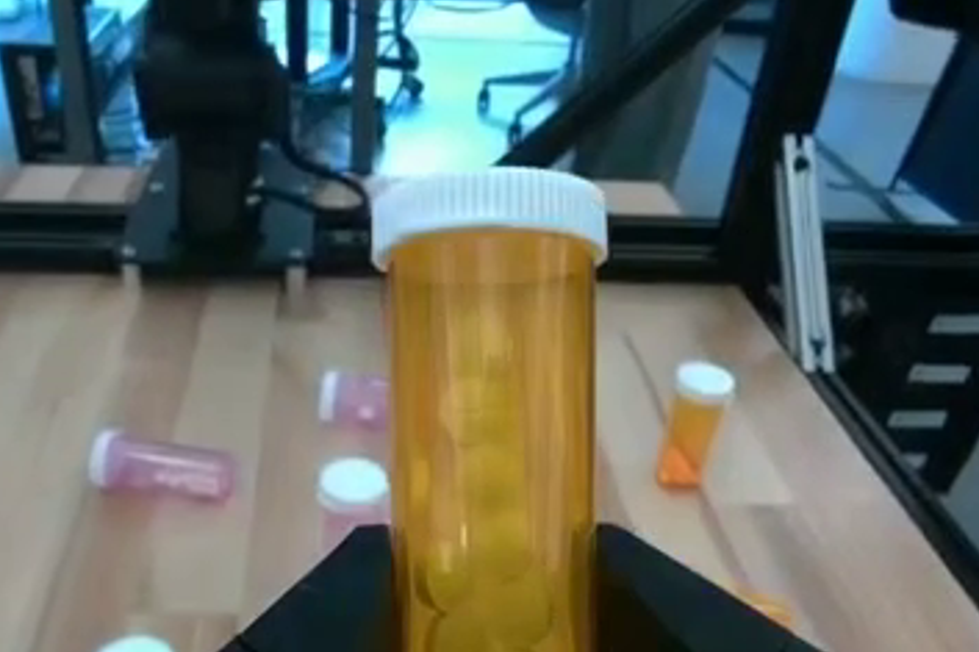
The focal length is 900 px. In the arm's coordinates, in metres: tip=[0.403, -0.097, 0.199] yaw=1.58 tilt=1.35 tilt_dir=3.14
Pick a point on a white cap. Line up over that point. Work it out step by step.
White cap: at (506, 198)
Where the gripper would land: (483, 570)
Offset right in the picture ≈ -0.002 m
Offset up in the picture ≈ 0.007 m
Picture right, in the arm's axes = (cos(yaw), sin(yaw)) = (cos(1.58), sin(1.58)) = (-0.009, 1.000)
Picture up, in the arm's axes = (-sin(yaw), cos(yaw)) = (-1.000, -0.009)
Move = offset right × picture right + offset up × picture up = -0.002 × (-0.009, 1.000) + 0.007 × (-1.000, -0.009) = (-0.007, -0.002) m
New position = tip + move = (0.403, -0.097) + (-0.007, -0.002) = (0.396, -0.099) m
Length of the move = √((-0.007)² + (-0.002)²) = 0.007 m
Lined up already (within 0.02 m)? 0.007 < 0.02, so yes
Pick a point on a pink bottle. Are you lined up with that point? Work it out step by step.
Pink bottle: at (134, 464)
Where the gripper would land: (483, 570)
Offset right in the picture ≈ -0.124 m
Offset up in the picture ≈ 0.255 m
Picture right, in the arm's axes = (cos(yaw), sin(yaw)) = (cos(1.58), sin(1.58)) = (-0.009, 1.000)
Picture up, in the arm's axes = (-sin(yaw), cos(yaw)) = (-1.000, -0.009)
Move = offset right × picture right + offset up × picture up = -0.124 × (-0.009, 1.000) + 0.255 × (-1.000, -0.009) = (-0.254, -0.126) m
New position = tip + move = (0.403, -0.097) + (-0.254, -0.126) = (0.149, -0.223) m
Length of the move = √((-0.254)² + (-0.126)²) = 0.284 m
Lined up (within 0.02 m)? 0.284 ≥ 0.02, so no
